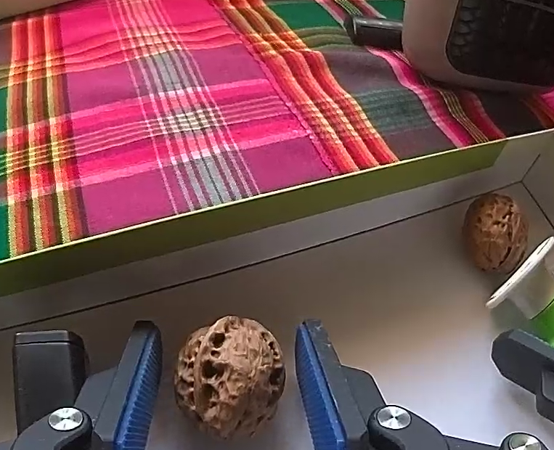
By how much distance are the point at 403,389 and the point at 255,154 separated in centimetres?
10.5

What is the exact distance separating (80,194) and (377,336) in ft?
0.381

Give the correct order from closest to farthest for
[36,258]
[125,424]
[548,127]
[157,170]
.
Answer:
[125,424] < [36,258] < [157,170] < [548,127]

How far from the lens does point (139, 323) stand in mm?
114

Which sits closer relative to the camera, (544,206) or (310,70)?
(544,206)

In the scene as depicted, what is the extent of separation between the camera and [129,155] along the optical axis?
16.9 centimetres

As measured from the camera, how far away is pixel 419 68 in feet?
0.722

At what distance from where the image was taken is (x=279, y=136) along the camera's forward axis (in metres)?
0.186

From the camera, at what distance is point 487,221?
14.5 cm

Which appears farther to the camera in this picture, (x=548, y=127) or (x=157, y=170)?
(x=548, y=127)

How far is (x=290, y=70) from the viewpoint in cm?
21.5

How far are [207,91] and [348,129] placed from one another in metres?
0.067

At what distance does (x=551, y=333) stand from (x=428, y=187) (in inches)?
2.63

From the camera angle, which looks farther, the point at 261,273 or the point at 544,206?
the point at 544,206

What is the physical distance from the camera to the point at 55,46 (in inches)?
8.21

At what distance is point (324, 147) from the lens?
0.608 feet

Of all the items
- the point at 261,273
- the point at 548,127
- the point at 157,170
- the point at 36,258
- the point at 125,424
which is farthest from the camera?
the point at 548,127

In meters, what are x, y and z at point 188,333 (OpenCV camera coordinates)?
(-0.026, 0.033, 0.130)

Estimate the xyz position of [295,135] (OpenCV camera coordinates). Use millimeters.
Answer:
(8, -38, 187)

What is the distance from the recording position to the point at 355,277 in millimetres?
149

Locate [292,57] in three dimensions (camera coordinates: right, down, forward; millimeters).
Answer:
(9, -86, 219)

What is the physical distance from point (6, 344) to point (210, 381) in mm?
70

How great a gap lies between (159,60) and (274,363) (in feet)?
0.538
